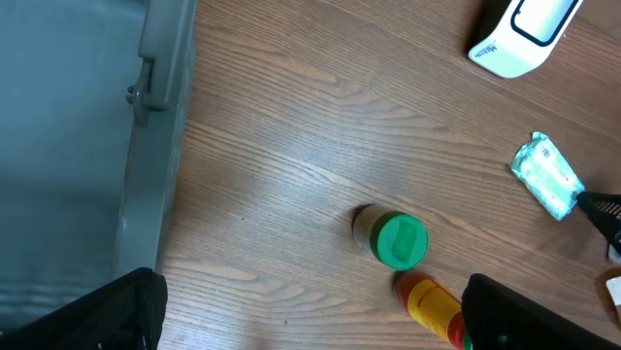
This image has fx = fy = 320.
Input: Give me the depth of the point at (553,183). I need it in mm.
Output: 485
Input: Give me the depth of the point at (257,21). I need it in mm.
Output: 401
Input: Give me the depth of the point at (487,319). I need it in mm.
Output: 84
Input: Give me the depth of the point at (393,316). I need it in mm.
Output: 461
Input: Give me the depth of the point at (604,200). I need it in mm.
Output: 446
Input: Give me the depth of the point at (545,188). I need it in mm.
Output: 484
